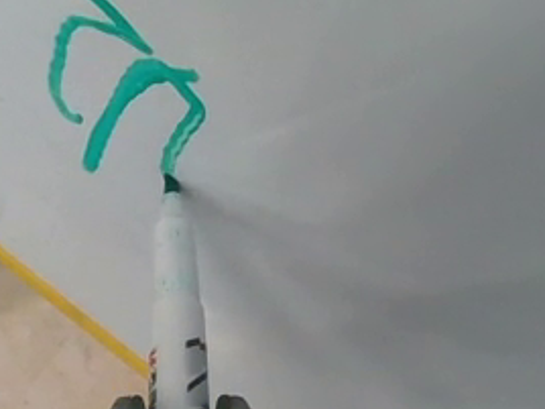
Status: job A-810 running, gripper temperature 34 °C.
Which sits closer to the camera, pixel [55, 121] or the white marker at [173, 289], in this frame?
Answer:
the white marker at [173, 289]
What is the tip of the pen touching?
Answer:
The tip is touching the end of a green line drawn on the pale surface.
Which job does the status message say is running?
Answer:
Job A-810
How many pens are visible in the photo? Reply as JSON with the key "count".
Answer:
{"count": 1}
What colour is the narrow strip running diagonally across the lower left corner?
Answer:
The strip is yellow.
